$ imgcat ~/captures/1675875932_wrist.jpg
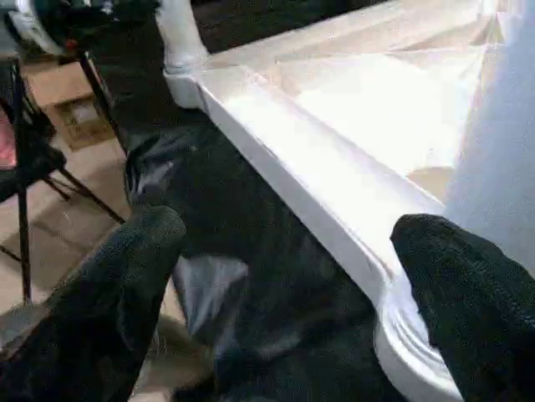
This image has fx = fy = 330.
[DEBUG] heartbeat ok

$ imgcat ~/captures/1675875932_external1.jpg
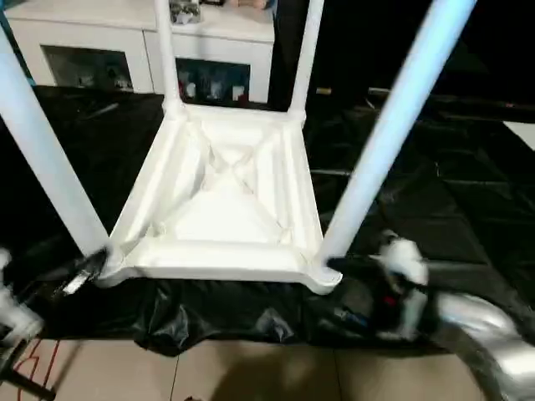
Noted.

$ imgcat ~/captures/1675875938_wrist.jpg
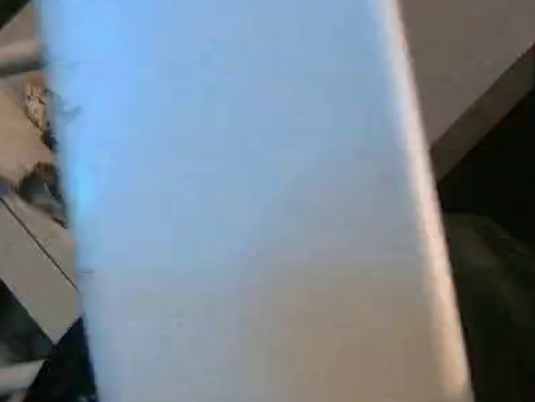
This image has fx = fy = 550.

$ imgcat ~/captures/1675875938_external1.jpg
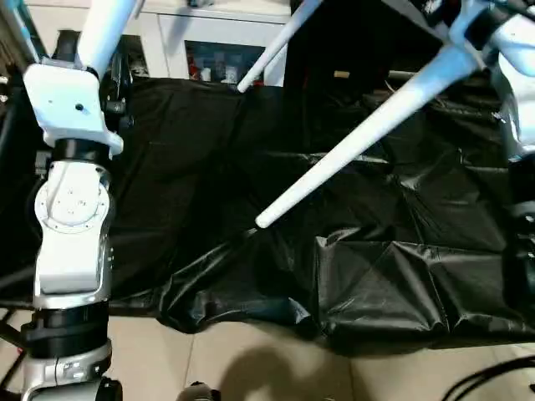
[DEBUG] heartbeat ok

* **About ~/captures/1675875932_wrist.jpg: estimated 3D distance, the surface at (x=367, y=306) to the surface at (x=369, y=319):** 0.008m
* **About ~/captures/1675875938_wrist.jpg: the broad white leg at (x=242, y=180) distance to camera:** 0.062m
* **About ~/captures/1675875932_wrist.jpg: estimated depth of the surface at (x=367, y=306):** 0.193m
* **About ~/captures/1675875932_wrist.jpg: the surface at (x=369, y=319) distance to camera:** 0.187m
